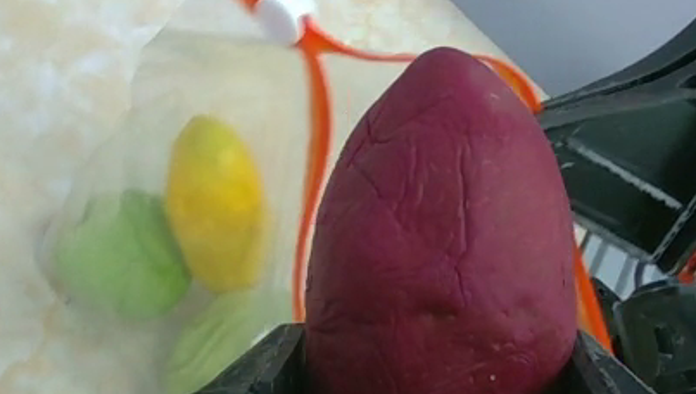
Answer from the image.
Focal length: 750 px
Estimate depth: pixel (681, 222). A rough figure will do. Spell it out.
Twenty-six centimetres
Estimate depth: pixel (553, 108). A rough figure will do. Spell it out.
Twenty-six centimetres
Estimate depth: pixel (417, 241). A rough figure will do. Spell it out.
Eleven centimetres
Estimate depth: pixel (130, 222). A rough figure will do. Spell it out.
Thirty-eight centimetres
